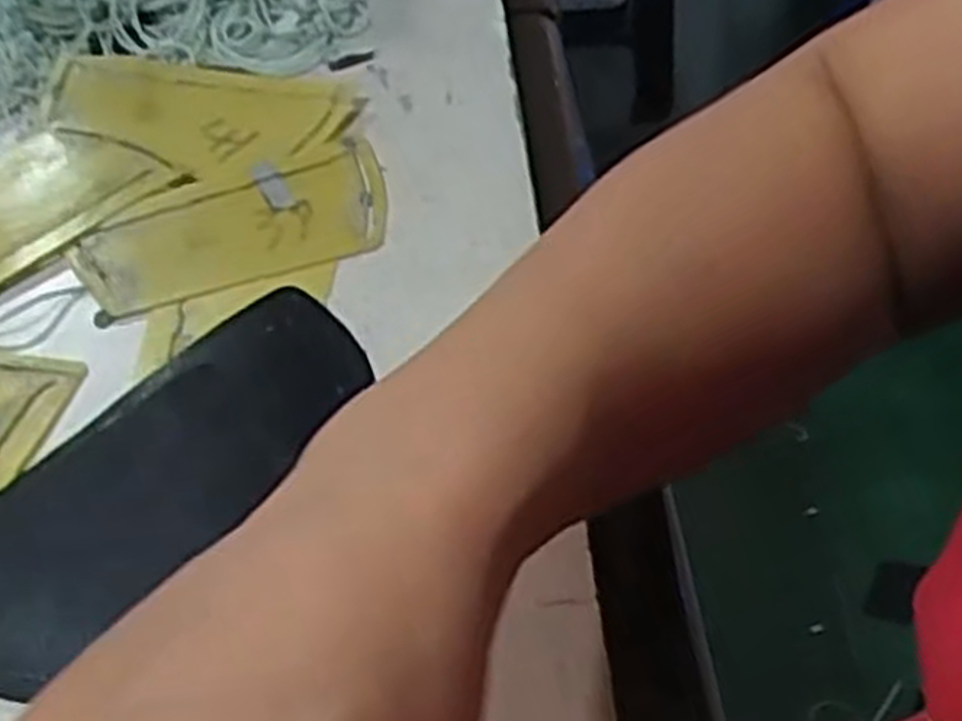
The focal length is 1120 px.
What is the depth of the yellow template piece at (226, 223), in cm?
40.8
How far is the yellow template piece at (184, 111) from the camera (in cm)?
45.4
